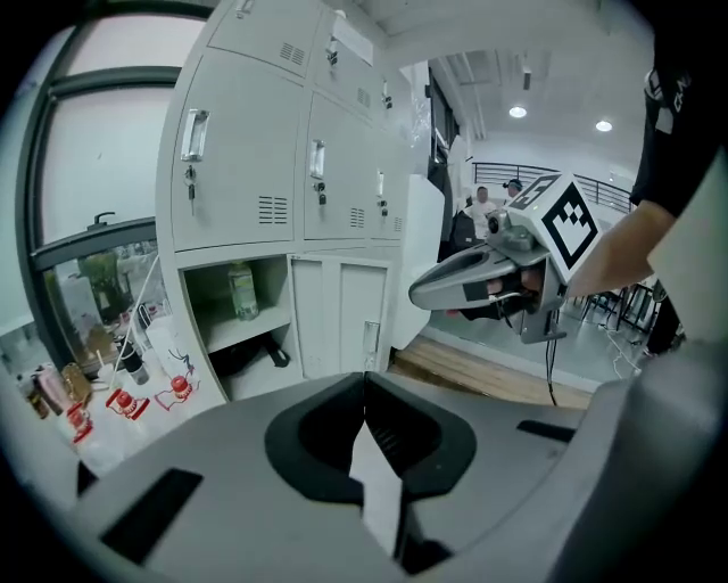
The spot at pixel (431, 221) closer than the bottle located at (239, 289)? no
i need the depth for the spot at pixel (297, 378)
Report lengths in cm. about 56.9 cm
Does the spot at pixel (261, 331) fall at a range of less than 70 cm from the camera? yes
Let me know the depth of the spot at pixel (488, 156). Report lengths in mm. about 4161 mm
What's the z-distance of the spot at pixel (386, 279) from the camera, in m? about 0.373 m
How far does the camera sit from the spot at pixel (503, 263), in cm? about 12.6 cm
